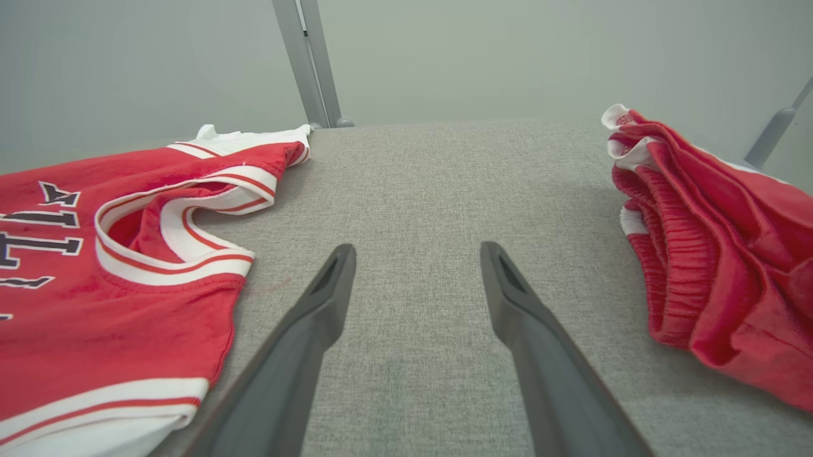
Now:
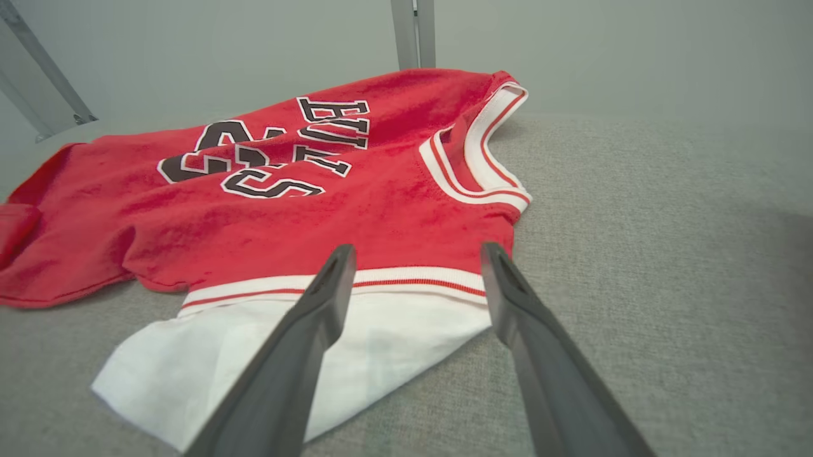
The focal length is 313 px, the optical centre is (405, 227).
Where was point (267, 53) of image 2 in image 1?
[159, 81]
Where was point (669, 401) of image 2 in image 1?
[474, 359]
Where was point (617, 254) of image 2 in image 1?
[450, 241]
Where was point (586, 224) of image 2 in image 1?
[428, 218]
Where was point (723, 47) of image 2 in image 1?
[580, 53]
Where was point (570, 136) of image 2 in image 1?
[432, 142]
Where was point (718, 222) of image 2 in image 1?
[538, 203]
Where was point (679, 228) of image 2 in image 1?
[505, 212]
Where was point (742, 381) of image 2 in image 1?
hidden
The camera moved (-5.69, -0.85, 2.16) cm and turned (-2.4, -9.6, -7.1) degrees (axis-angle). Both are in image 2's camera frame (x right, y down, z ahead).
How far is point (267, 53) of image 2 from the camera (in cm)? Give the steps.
Match in image 1: (159, 81)
Lens distortion: too large to triangulate
Depth ~ 65.2 cm
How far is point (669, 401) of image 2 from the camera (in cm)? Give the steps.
Match in image 1: (474, 359)
Lens distortion: too large to triangulate
Depth ~ 12.0 cm
